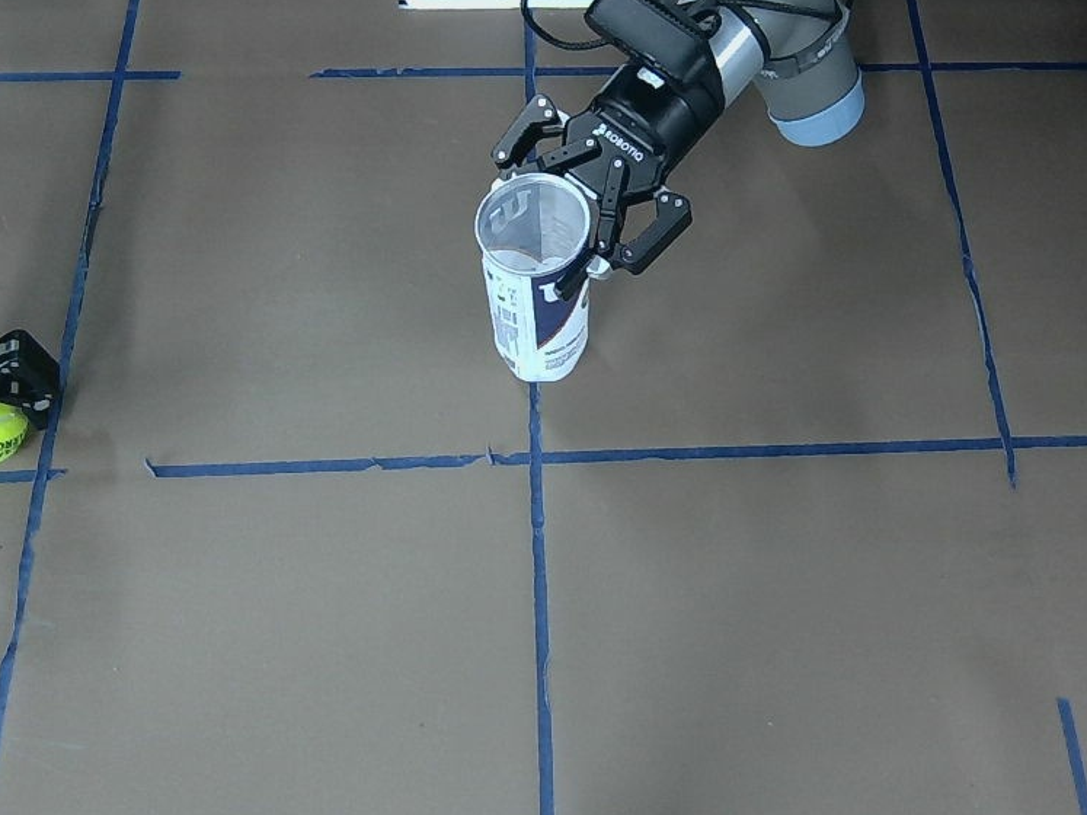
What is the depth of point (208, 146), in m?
0.94
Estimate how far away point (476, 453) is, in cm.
83.5
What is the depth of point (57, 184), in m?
0.92
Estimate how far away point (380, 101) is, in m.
0.97
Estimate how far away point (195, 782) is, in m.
0.72
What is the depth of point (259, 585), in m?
0.78
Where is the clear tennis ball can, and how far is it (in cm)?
(531, 226), 74.1 cm
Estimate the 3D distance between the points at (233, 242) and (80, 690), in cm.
38.7
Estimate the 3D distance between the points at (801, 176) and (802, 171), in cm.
0.7
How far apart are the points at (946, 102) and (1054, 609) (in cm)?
49.8
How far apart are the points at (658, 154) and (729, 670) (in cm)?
39.6
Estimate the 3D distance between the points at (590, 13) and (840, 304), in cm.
39.0
